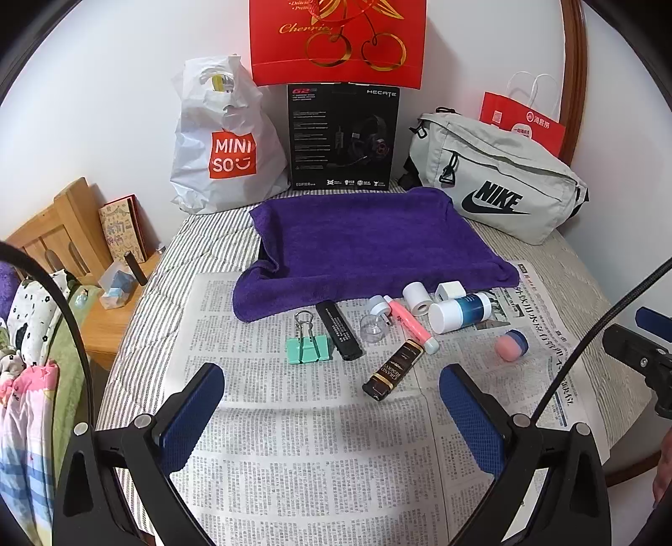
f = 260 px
Measured in 3D, the distance from the black stick at (338, 330) to the white roll at (416, 297) is 98 mm.
From where the picture was taken, the blue-white bottle at (460, 312) is about 262 mm away.
Measured from the camera, the closer of the white cube at (450, 291) and the black headset box at (342, 139) is the white cube.
From the lens, the Miniso bag at (223, 147) is about 364 mm away.
The photo places the white roll at (416, 297) at a depth of 288 mm.
The white cube at (450, 291) and the blue-white bottle at (460, 312) are 40 mm apart.
As for the grey Nike bag at (500, 189) and the black stick at (338, 330), the farther away is the grey Nike bag.
Of the dark brown bar at (393, 370) and the pink tube at (410, 324), the camera is farther from the pink tube.
